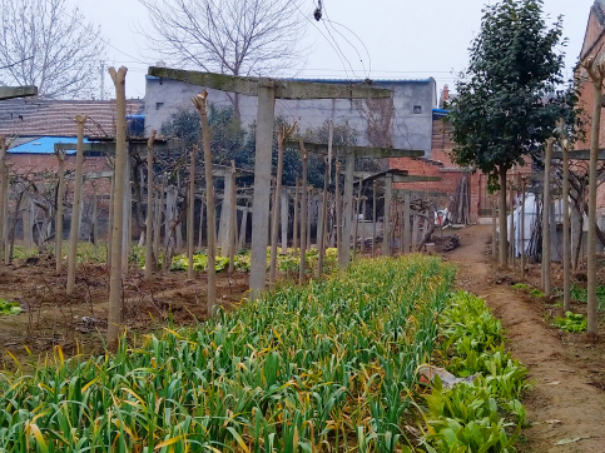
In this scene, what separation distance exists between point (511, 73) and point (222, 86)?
337 inches

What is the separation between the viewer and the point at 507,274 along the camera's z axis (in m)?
17.6

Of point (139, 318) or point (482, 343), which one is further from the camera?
point (139, 318)

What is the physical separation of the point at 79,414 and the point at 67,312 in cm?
589

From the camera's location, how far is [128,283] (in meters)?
14.0

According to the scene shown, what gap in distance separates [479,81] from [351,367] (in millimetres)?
13743

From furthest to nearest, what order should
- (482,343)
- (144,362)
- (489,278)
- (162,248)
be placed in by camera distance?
(162,248) → (489,278) → (482,343) → (144,362)

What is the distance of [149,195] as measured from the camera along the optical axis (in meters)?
12.6

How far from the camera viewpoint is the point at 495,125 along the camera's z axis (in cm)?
1734

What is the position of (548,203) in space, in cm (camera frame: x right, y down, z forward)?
(350, -33, 1196)

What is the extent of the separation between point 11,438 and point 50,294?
329 inches

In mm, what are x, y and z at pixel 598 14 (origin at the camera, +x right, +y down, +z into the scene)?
(11195, -8037, 31534)

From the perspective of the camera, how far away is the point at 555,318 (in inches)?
428

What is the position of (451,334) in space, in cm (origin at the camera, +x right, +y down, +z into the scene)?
(135, 98, 765)

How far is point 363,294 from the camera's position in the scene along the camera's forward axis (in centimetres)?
898

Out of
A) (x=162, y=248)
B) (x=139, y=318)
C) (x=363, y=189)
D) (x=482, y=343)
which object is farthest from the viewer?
(x=363, y=189)

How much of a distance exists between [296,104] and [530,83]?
22.8 m

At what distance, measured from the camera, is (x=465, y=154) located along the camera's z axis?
18.5 m

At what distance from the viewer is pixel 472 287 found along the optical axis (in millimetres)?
16426

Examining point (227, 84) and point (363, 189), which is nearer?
point (227, 84)

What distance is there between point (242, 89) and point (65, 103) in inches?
710

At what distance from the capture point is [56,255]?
14.8 meters

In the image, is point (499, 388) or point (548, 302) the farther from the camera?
point (548, 302)
